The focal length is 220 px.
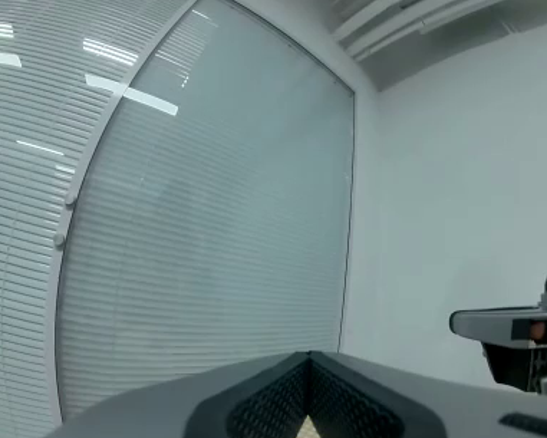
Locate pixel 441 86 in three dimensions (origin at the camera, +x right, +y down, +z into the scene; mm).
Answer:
(1060, -928, 1090)

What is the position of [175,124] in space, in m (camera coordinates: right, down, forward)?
(-0.329, -0.319, 0.697)

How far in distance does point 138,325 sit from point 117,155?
0.491 metres

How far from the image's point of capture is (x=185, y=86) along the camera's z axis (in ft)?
2.402

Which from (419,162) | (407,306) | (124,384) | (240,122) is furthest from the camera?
(419,162)

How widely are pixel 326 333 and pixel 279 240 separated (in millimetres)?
486

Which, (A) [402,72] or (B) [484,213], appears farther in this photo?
(A) [402,72]

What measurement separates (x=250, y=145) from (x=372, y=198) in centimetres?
78.1

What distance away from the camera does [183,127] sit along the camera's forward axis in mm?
709

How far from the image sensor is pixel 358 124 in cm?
127.1

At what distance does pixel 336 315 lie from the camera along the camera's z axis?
3.013 feet

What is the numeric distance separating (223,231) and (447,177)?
3.725 ft

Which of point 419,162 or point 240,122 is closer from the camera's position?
point 240,122

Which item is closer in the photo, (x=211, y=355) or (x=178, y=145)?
(x=211, y=355)

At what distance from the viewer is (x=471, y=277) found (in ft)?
2.301

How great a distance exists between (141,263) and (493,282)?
131.3 cm

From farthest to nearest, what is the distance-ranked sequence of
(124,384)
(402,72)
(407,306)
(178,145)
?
(402,72) → (407,306) → (178,145) → (124,384)

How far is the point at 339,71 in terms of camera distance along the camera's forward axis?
1278mm

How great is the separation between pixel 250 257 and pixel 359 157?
893 millimetres

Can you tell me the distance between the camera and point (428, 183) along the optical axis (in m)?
1.021

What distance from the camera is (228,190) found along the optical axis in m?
0.761

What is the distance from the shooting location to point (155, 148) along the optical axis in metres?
0.652

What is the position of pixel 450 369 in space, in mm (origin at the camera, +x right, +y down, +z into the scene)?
(770, 657, 621)
